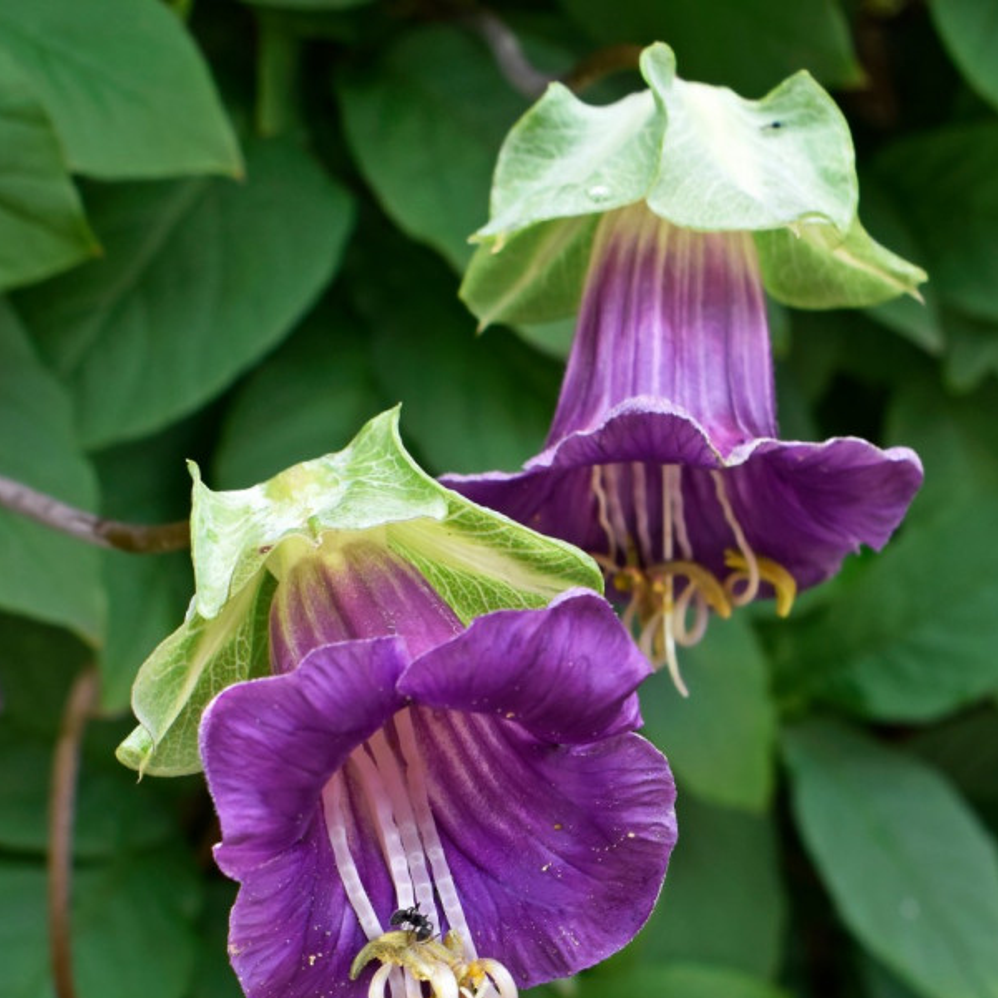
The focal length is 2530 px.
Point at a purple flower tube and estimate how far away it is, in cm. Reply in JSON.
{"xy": [430, 807], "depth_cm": 27.1}
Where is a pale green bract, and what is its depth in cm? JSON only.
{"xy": [298, 525], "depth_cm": 25.6}
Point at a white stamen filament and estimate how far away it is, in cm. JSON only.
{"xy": [419, 885], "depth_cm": 26.5}
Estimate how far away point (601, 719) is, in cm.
25.2
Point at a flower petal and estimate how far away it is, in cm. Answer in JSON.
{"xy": [547, 837], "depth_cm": 26.8}
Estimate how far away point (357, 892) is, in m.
0.261
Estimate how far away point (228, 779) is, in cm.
23.9
